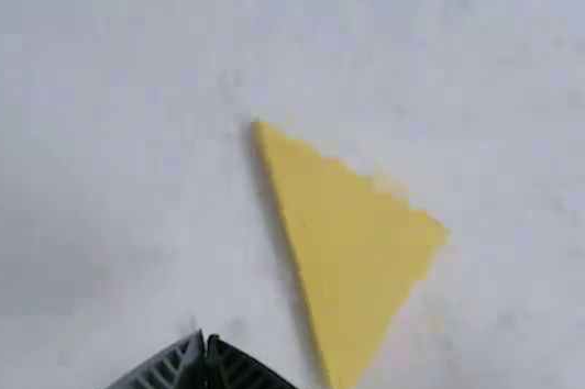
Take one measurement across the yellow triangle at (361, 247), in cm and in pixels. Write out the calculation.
Real size ~ 5.0 cm
Opposite edges: (294, 268), (441, 223)
Size in pixels = sqrt((441 - 294)**2 + (268 - 223)**2) = 154 px
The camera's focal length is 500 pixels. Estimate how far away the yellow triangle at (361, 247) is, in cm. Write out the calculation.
Depth = focal length * real size / size in pixels = 500 * 5.0 / 154 = 16.2 cm
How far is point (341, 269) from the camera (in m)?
0.167
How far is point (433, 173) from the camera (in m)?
0.159
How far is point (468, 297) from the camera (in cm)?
16.7
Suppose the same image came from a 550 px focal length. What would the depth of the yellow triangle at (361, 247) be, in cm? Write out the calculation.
Depth = focal length * real size / size in pixels = 550 * 5.0 / 154 = 17.9 cm
